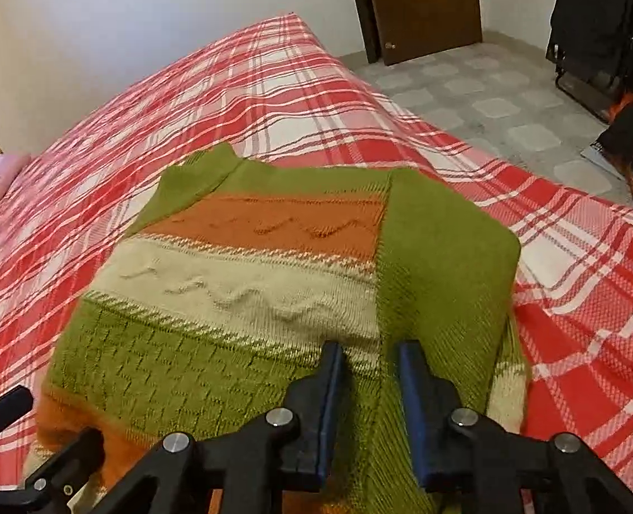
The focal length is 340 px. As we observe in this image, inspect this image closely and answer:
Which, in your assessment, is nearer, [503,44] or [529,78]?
[529,78]

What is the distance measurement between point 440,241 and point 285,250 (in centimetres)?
6.3

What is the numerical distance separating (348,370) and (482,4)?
9.014 ft

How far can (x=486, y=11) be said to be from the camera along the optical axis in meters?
1.768

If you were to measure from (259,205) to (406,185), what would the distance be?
74 mm

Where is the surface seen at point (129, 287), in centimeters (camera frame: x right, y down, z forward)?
(-9.3, 1.4, 15.2)

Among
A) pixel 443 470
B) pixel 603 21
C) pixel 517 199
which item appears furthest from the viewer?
pixel 603 21

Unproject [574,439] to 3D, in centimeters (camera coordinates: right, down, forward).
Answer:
(5.9, 4.4, 5.6)

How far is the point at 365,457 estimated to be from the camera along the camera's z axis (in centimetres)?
9.6

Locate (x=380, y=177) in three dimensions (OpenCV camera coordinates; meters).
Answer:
(0.030, -0.039, 0.160)

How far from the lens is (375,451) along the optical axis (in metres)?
0.096

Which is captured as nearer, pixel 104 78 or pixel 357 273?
pixel 357 273

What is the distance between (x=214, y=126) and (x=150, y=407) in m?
0.324

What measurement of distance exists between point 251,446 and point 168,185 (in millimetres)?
187

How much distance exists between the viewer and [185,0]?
59.75 inches

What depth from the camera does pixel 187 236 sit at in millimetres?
168

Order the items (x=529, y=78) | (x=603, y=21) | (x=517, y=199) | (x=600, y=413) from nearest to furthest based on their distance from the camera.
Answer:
1. (x=600, y=413)
2. (x=517, y=199)
3. (x=603, y=21)
4. (x=529, y=78)

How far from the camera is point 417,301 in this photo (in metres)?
0.114

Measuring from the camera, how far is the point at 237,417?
0.112m

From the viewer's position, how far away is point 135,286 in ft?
0.498

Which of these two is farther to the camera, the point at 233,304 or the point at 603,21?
the point at 603,21

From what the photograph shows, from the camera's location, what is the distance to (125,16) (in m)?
1.463

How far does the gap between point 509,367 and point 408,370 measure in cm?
4.1
